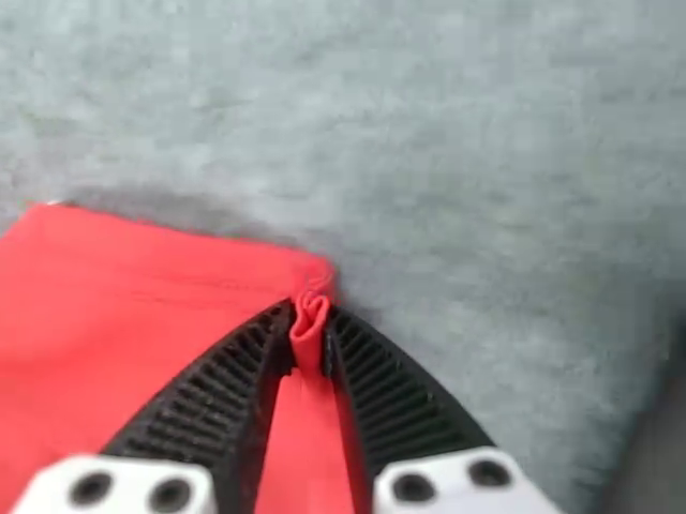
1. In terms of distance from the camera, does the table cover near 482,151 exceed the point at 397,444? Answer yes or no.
yes
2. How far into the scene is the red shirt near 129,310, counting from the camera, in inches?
5.0 in
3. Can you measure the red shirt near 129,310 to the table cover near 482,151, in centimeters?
9.7 cm
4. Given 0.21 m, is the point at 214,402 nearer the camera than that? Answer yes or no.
yes
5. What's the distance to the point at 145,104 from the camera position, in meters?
0.112 m
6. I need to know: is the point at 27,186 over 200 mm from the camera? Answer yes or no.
no
